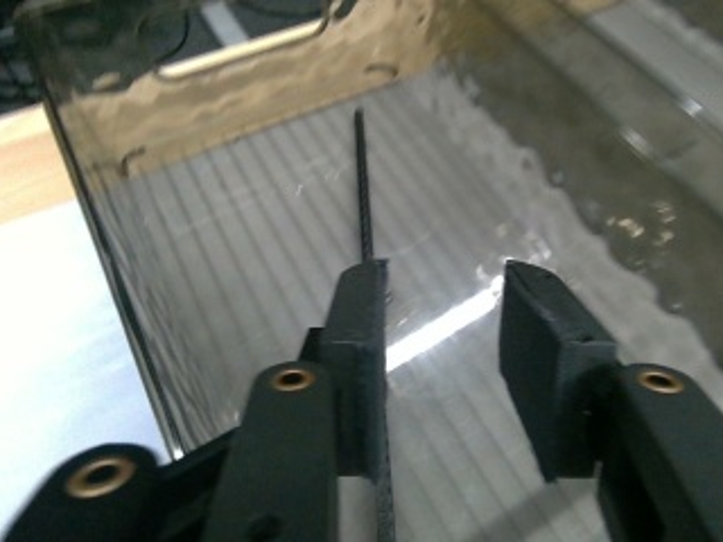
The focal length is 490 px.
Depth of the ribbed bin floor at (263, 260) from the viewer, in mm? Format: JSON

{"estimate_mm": 216}

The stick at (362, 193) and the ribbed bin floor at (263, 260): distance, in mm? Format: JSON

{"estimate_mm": 56}

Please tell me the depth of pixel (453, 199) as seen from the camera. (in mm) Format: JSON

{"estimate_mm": 230}

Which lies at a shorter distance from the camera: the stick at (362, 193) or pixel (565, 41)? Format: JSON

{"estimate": "pixel (565, 41)"}

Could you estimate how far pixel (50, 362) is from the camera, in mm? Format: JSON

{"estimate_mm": 199}

